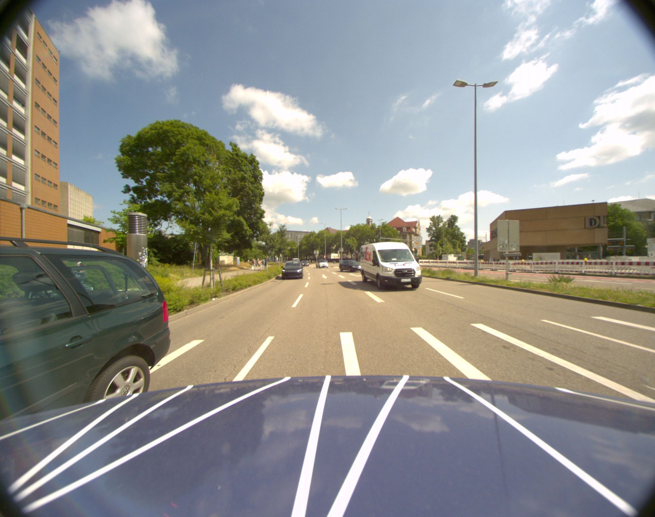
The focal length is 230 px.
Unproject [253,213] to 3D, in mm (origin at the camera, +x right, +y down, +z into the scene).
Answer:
(-10239, -6380, 31055)

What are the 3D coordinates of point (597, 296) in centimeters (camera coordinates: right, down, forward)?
(915, 122, 784)

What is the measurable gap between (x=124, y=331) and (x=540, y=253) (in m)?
39.4

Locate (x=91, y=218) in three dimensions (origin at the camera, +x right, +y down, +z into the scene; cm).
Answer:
(-4952, -874, 4792)

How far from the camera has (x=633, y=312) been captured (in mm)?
5837

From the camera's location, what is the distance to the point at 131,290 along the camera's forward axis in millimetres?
2602

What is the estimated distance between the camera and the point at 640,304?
6.54m

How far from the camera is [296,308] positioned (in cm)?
811

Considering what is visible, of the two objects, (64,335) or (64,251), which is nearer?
(64,335)

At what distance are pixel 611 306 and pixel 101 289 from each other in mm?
11171

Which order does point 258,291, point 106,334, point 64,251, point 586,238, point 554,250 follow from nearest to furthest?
point 106,334 → point 258,291 → point 64,251 → point 586,238 → point 554,250

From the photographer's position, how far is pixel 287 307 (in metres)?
8.19

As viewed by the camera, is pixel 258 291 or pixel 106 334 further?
pixel 258 291

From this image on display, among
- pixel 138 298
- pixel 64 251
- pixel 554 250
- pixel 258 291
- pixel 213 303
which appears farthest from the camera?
pixel 554 250

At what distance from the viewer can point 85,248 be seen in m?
21.5

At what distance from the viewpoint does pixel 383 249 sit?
12.4 meters

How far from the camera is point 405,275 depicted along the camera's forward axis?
11.0 metres

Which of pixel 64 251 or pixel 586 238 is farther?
pixel 586 238

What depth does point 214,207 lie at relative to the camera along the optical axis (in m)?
10.0

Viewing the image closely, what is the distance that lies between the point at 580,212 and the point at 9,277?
134 feet

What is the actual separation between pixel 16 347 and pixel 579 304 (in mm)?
11473

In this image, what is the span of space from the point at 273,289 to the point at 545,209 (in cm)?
3425

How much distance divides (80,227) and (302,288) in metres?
21.7
